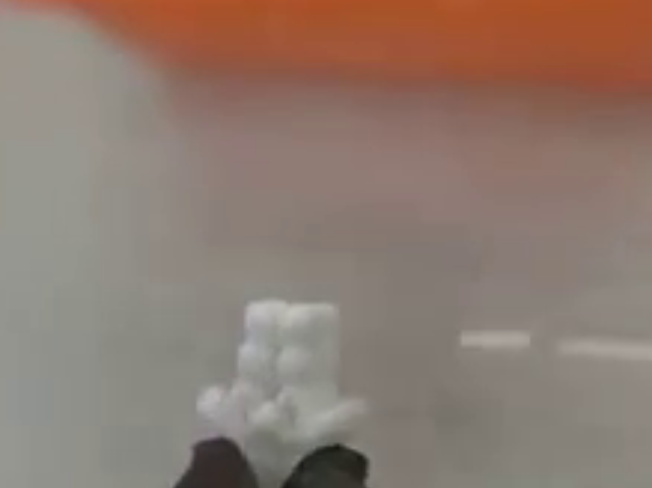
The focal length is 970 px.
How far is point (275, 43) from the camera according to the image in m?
0.203

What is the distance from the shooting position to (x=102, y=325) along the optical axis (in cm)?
21.9

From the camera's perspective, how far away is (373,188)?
8.70 inches

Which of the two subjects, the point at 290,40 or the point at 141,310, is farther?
the point at 141,310

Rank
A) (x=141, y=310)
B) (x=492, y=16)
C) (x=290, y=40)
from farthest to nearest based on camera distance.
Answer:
(x=141, y=310)
(x=290, y=40)
(x=492, y=16)

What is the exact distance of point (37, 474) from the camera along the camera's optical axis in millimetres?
213

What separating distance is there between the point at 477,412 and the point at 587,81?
72 mm

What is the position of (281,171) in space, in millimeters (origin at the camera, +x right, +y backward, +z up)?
(-11, -223, 16)

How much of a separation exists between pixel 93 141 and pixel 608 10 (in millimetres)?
117

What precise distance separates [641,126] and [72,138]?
126 mm

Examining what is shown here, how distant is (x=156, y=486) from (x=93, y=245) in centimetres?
5.7

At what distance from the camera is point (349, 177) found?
0.222m

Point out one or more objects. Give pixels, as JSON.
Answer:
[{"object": "white trinket", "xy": [278, 373]}]

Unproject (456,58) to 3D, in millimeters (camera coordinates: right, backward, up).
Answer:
(25, -203, 36)

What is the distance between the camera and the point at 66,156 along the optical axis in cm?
22.9

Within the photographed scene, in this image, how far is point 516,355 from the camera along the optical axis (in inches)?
8.30

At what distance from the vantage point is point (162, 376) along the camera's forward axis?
0.216 m
